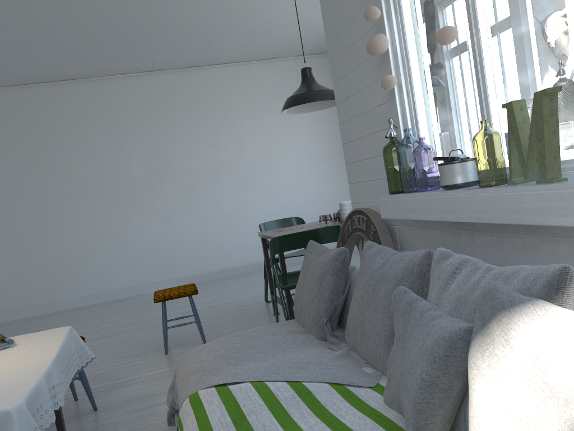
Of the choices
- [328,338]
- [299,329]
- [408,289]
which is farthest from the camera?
[299,329]

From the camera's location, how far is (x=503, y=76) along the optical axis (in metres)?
2.04

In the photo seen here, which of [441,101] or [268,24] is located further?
[268,24]

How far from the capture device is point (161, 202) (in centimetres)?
850

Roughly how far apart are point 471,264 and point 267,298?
463 cm

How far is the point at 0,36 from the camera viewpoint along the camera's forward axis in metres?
5.87

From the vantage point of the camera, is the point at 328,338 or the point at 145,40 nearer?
the point at 328,338

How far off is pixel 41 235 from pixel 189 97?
11.0ft

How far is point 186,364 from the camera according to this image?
2.86 m

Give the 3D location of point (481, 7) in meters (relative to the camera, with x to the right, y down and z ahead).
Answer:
(0.82, -0.91, 2.09)

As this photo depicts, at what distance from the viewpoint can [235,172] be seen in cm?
878

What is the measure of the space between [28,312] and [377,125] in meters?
7.13

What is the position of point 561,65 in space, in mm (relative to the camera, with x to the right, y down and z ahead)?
(966, -558, 1746)

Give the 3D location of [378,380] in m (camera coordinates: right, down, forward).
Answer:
(0.37, 0.63, 2.01)

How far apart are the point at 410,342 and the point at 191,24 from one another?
19.6 ft

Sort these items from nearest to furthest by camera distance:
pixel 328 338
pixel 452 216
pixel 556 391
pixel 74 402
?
1. pixel 556 391
2. pixel 452 216
3. pixel 328 338
4. pixel 74 402

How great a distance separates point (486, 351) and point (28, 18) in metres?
6.01

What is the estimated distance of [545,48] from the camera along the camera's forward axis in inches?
70.9

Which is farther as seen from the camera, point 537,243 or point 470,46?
point 470,46

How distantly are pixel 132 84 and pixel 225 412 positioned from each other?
24.4ft

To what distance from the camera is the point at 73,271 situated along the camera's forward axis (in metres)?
8.19

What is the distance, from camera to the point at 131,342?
211 inches

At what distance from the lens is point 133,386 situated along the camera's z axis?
3976 mm
